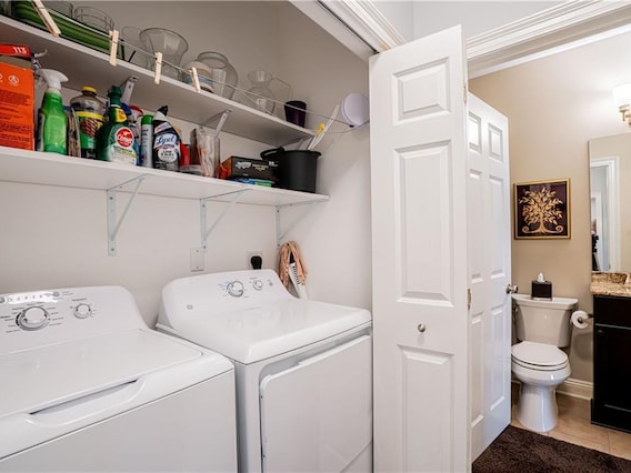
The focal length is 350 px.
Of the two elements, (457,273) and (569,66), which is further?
(569,66)

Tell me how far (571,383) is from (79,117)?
3.50 metres

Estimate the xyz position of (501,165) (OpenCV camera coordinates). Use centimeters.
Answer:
(121, -46, 225)

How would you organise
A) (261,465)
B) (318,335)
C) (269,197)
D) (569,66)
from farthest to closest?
(569,66), (269,197), (318,335), (261,465)

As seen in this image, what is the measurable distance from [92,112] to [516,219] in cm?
298

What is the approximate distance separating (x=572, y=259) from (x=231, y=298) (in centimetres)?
260

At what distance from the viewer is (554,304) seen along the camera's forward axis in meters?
2.54

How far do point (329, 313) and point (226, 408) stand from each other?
0.63 meters

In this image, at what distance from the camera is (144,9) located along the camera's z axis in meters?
1.62

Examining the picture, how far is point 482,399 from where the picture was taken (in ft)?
6.38

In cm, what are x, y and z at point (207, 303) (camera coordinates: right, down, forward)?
(-46, 29, 152)

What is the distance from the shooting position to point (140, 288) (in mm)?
1590

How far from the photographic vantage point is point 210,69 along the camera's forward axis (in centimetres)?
163

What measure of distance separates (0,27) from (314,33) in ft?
4.86

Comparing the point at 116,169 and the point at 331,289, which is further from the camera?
the point at 331,289

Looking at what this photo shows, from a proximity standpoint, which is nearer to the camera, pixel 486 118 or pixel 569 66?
pixel 486 118

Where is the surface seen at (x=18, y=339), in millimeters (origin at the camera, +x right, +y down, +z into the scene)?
(-899, 311, 1087)

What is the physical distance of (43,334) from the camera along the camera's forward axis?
3.72 feet

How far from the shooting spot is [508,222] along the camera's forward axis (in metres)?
2.33

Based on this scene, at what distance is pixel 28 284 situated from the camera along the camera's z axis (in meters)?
1.30

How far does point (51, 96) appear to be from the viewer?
1.08 meters

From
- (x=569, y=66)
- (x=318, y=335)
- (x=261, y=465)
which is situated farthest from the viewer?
(x=569, y=66)

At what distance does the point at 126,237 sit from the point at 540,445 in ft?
8.33
